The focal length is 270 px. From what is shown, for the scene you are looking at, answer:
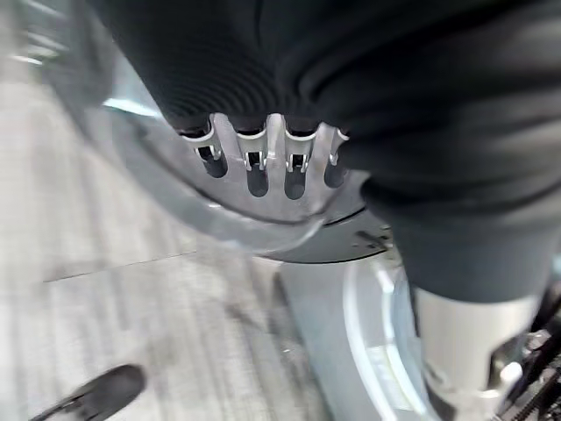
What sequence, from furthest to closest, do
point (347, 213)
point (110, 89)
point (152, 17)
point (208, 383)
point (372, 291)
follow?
point (208, 383) → point (372, 291) → point (347, 213) → point (110, 89) → point (152, 17)

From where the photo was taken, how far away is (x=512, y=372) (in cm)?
6.8

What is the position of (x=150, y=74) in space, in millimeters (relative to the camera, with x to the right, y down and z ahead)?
(-38, -43, 77)

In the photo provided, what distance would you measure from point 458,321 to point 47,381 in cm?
58.5

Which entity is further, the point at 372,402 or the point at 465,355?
the point at 372,402

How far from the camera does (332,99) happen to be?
62mm

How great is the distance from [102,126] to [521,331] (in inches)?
12.35

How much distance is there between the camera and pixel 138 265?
21.09 inches

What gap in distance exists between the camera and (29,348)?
0.430 meters

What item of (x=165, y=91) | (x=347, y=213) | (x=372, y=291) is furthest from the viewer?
(x=372, y=291)

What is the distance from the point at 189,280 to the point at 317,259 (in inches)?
11.93

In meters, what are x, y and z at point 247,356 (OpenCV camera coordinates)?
(-0.076, 0.257, 0.542)

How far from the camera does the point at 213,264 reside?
59.1 cm

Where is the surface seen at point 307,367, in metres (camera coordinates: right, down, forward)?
(0.044, 0.295, 0.572)

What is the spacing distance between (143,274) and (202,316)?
0.462ft

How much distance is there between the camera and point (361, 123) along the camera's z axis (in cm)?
6.1

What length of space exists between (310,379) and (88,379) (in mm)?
393

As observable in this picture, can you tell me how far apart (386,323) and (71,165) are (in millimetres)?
658

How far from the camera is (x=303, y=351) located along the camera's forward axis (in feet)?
1.896

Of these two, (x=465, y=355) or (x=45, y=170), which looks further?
(x=45, y=170)

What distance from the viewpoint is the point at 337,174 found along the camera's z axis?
0.166m

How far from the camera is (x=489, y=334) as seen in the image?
65mm

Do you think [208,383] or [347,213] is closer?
[347,213]
